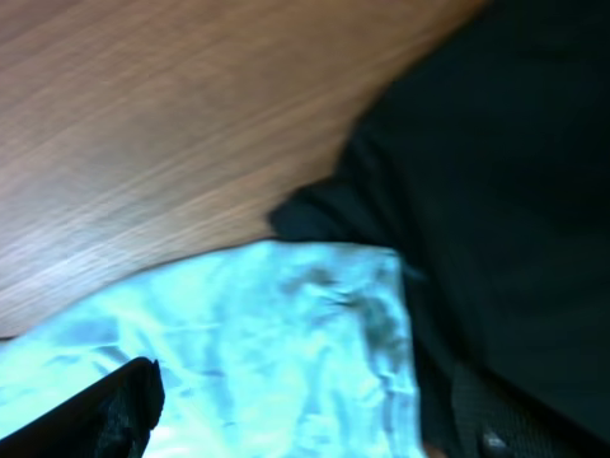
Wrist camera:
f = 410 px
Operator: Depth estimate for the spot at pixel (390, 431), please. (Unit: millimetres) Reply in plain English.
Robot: Along the camera's viewing axis, the spot at pixel (390, 431) is 235 millimeters out.
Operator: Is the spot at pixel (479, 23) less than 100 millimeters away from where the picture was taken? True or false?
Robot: False
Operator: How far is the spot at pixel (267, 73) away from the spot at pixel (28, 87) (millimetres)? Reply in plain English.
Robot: distance from the spot at pixel (267, 73) to the spot at pixel (28, 87) is roughly 144 millimeters
